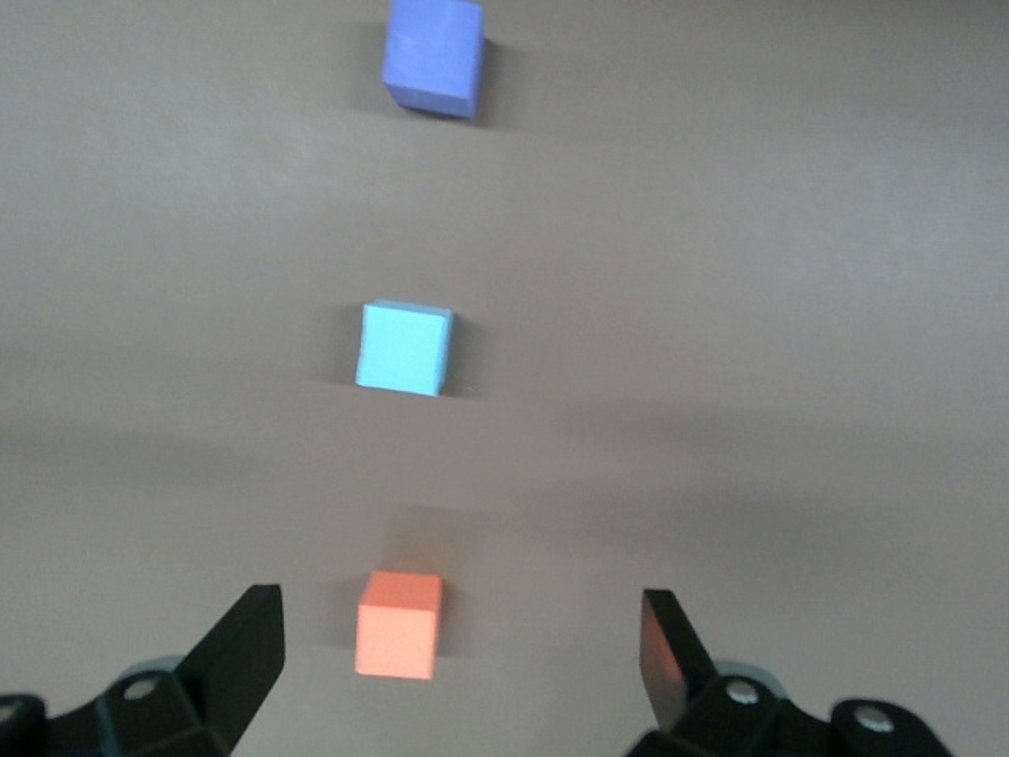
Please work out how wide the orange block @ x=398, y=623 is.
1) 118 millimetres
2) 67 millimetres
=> 2)
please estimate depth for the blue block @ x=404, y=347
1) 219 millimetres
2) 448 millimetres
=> 2)
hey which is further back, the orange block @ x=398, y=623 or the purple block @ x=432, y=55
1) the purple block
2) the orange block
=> 2)
